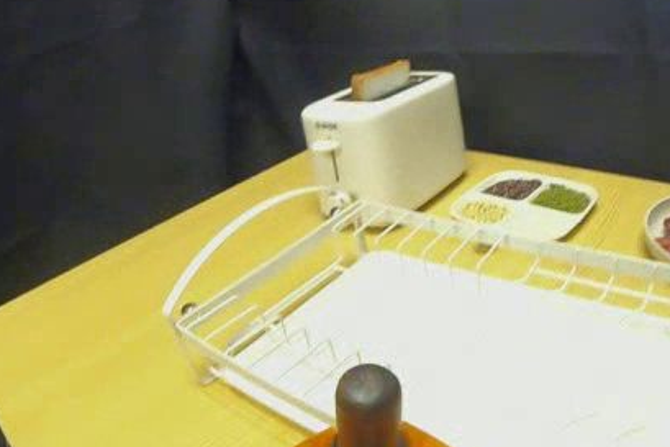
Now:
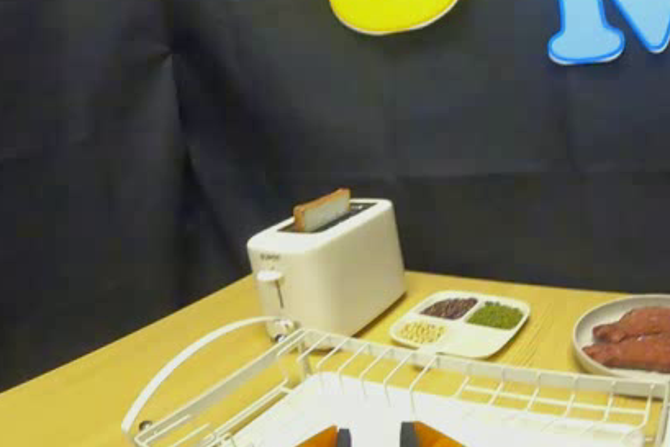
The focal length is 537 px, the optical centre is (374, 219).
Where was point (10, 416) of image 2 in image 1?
[47, 312]
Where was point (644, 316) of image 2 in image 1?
out of view
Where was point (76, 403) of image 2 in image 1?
[117, 289]
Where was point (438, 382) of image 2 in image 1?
[504, 264]
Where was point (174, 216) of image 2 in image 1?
[223, 98]
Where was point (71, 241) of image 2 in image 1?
[116, 129]
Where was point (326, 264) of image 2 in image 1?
[385, 135]
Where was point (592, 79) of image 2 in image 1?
out of view
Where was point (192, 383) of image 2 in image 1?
[240, 265]
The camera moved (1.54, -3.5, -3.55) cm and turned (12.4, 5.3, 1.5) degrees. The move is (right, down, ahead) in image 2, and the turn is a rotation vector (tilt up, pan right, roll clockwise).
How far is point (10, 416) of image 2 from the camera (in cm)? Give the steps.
In image 1: (47, 312)
Lens distortion: too large to triangulate
Estimated depth ≈ 51.0 cm
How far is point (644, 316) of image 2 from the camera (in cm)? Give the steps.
In image 1: out of view, so can't triangulate
Estimated depth ≈ 58.4 cm
